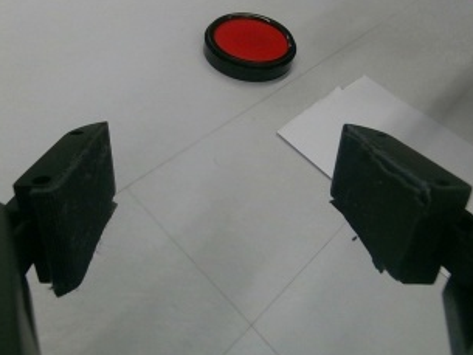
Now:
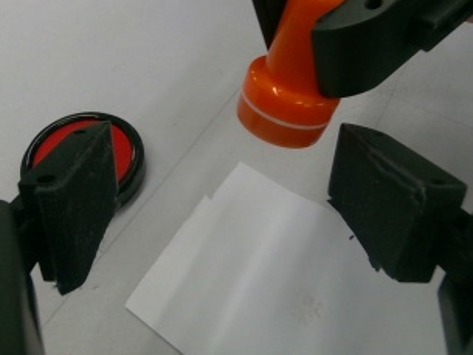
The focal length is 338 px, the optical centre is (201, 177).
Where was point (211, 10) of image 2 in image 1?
out of view
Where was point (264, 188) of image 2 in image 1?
[383, 95]
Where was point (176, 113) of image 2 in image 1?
[315, 36]
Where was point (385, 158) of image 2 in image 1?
on the gripper
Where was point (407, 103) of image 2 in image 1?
out of view
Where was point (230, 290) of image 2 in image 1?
hidden
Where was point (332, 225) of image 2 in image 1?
[436, 129]
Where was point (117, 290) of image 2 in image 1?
[269, 124]
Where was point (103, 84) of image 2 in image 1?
[258, 5]
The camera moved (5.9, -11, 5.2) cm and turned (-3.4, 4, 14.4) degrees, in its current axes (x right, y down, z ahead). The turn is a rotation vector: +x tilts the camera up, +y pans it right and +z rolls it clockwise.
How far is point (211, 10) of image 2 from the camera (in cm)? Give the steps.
In image 1: out of view, so can't triangulate
Estimated depth ≈ 28.7 cm
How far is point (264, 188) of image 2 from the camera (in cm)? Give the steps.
In image 1: (383, 95)
Lens distortion: small
Corrected for the turn = (383, 95) rotated by (3.4, -4, -14.4) degrees = (329, 37)
Shift in y = 37 − 188 = -151 px
Pixels from centre = 37 − 177 = -140 px
Depth = (focal length × move down − pixels from centre × move ahead) / shift = (338 × (-11) − (-140) × 5.2) / (-151) = (-3718 − (-728)) / (-151) = -2990 / (-151) = 19.8 cm
